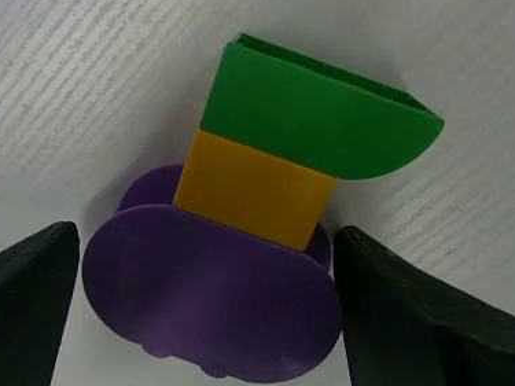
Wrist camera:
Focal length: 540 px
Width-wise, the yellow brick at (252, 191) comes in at 1.8 cm.
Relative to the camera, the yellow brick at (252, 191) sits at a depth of 11.6 cm.
